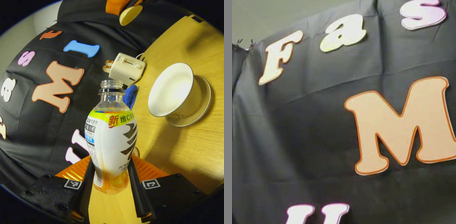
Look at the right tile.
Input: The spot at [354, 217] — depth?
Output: 74.5 centimeters.
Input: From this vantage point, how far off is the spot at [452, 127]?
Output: 68.2 centimeters.
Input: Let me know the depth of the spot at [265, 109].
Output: 117.0 centimeters.
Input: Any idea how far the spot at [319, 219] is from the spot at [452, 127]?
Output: 61.1 centimeters.
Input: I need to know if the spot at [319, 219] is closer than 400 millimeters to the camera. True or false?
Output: False.
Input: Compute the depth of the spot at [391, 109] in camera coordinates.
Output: 80.9 centimeters.
